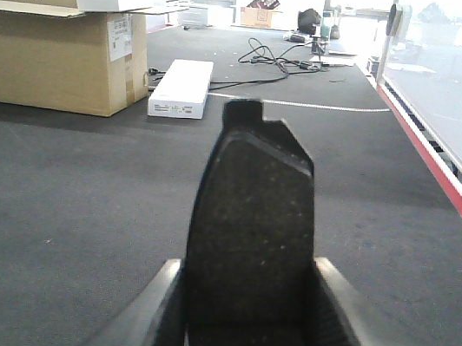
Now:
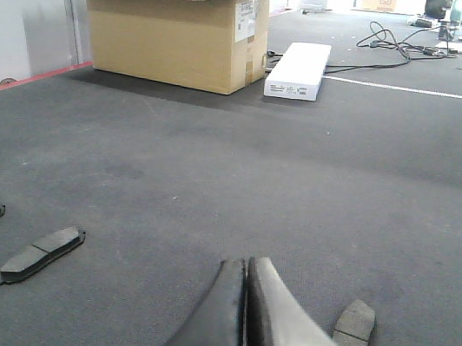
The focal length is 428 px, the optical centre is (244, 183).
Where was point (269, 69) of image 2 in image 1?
[152, 88]
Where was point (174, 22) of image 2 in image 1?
[38, 42]
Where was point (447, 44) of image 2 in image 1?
[320, 58]
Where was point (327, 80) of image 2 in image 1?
[212, 97]
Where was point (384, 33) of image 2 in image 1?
[262, 49]
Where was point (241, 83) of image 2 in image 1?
[123, 104]
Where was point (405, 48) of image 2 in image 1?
[282, 63]
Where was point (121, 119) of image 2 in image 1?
out of view
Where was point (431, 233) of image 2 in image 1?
[320, 247]
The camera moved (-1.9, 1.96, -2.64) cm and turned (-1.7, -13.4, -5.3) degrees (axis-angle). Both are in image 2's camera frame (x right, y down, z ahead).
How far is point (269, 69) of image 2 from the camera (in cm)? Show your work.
Same point in image 1: (152, 88)
Lens distortion: small
Without the rotation = (152, 88) rotated by (1.7, 13.4, 5.3) degrees = (263, 73)
Shift in x = 263 - 269 = -6 px, too small to triangulate
Estimated depth ≈ 135.8 cm
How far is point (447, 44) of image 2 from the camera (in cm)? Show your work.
Same point in image 1: (320, 58)
Lens distortion: small
Without the rotation = (320, 58) rotated by (1.7, 13.4, 5.3) degrees = (444, 47)
Shift in x = 444 - 447 = -3 px, too small to triangulate
Estimated depth ≈ 194.9 cm
